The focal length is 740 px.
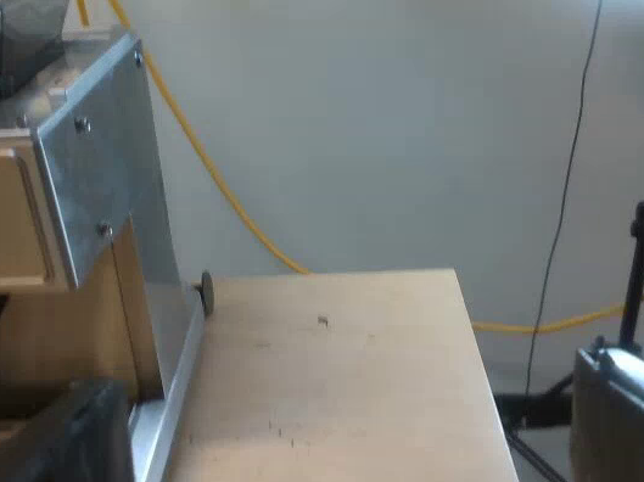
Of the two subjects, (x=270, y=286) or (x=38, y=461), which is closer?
(x=38, y=461)

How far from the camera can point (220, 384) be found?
2.355 ft

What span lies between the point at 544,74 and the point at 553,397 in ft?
2.279

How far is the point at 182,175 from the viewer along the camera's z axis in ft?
4.257

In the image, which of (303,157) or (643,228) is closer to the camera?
(643,228)

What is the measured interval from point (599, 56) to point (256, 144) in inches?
22.69

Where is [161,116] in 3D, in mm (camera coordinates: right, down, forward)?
(-266, -207, 1244)

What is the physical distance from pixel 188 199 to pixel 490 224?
1.774 ft

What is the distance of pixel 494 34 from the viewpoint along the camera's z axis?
1.178 meters

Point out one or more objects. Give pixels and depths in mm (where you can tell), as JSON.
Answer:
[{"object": "yellow cable", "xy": [220, 185]}, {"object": "hopper", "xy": [23, 9], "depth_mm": 485}]

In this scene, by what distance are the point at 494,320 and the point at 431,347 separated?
71.5 centimetres

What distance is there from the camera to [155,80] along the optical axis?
1213 millimetres

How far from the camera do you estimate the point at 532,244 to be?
135.4 cm

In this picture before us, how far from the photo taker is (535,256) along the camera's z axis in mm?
1366

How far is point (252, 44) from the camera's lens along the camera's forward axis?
118.4 cm

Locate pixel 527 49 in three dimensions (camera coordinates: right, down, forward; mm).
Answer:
(328, -306, 1189)

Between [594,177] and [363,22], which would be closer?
[363,22]

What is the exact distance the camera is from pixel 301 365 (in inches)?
29.09
